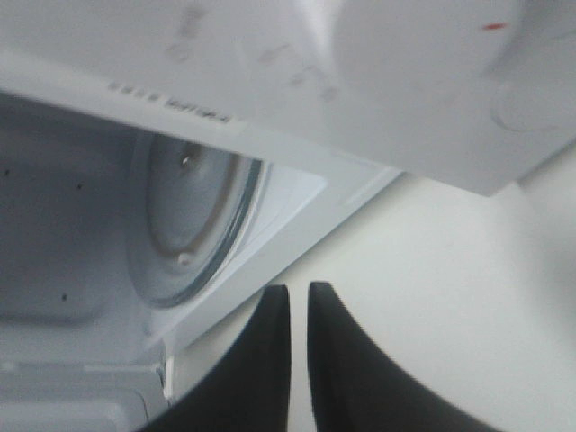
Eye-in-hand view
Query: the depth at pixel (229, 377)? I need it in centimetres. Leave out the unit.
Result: 8
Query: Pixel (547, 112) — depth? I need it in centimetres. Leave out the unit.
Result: 13
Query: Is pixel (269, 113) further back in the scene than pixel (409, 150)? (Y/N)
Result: N.
